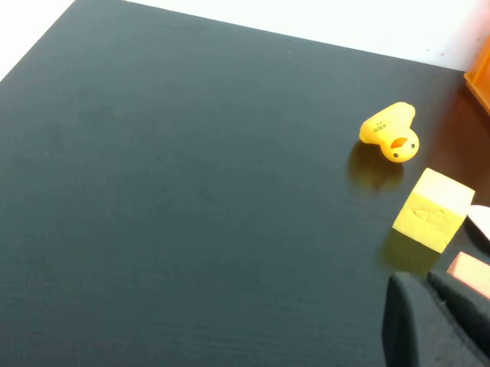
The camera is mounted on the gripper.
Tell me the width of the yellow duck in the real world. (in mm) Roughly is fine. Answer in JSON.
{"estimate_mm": 44}
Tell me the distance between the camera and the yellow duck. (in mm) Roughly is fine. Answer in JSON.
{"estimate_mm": 376}
